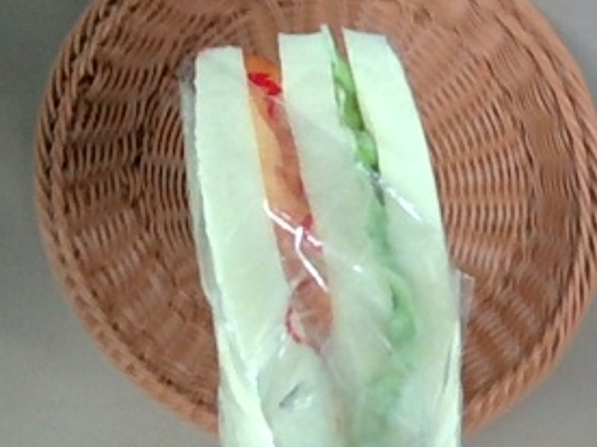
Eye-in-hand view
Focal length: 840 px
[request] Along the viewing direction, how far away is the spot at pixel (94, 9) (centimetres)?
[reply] 42.2 cm.
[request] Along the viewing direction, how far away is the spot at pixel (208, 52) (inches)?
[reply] 7.9 in.
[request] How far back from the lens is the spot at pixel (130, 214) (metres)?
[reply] 0.496 m.
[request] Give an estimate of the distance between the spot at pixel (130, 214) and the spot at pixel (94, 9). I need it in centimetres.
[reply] 12.2 cm.
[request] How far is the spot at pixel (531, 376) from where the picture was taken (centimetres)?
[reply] 43.6 cm.
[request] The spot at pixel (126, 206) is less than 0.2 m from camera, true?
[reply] No.
